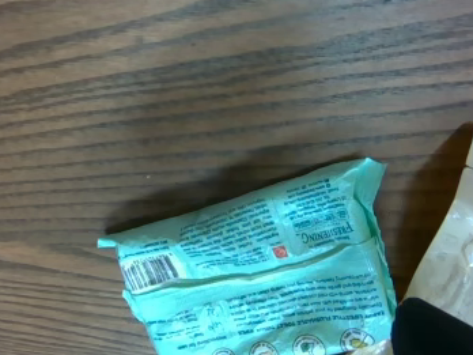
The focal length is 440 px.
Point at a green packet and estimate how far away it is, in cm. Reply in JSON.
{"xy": [260, 290], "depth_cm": 18.3}
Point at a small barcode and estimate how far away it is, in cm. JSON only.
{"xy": [148, 272], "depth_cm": 19.5}
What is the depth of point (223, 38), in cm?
18.6
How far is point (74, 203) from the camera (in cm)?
21.8
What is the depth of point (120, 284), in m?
0.224
